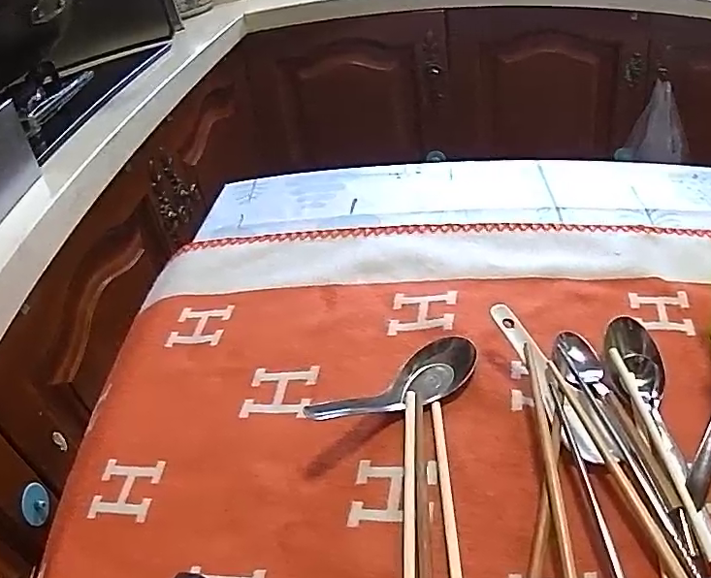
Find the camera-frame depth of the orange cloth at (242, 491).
about 0.334 m
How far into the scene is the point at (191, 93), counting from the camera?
about 0.812 m
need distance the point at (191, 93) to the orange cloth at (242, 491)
about 0.647 m
